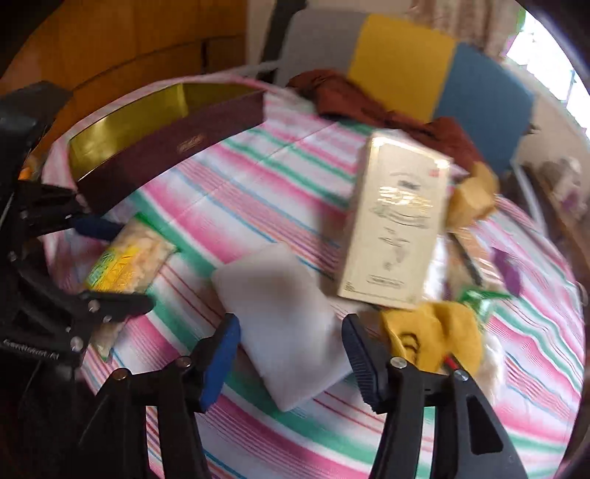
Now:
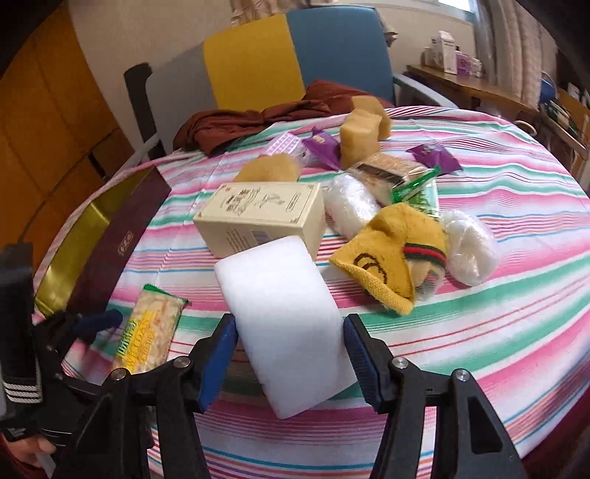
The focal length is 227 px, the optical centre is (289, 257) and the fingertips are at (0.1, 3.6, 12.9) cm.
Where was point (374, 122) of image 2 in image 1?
[484, 202]
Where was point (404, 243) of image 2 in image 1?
[450, 350]
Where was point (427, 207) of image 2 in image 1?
[479, 319]
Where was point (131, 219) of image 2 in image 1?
[209, 125]
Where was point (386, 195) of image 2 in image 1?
[460, 284]
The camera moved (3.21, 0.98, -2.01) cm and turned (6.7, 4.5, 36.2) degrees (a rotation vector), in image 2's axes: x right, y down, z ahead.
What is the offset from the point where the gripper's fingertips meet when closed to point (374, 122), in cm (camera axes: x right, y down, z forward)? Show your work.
Match in image 1: (484, 202)
Lens distortion: too large to triangulate
Depth by eye: about 22.5 cm
Right of the camera: about 10.3 cm
Down from the camera: about -16.5 cm
From the fingertips = (right, down, depth) - fingertips = (10.3, -16.5, 22.5) - (0.1, 3.6, 12.9) = (10.2, -20.1, 9.6) cm
Would the fingertips close on that exact spot? no
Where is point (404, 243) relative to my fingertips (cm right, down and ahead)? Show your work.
Match in image 1: (450, 350)
Lens distortion: too large to triangulate
Depth by eye: about 12.1 cm
Right of the camera: about 6.7 cm
Down from the camera: about -0.8 cm
From the fingertips = (right, down, depth) - fingertips = (6.7, -0.8, 12.1) - (0.1, 3.6, 12.9) = (6.6, -4.4, -0.8) cm
Would the fingertips close on that exact spot? no
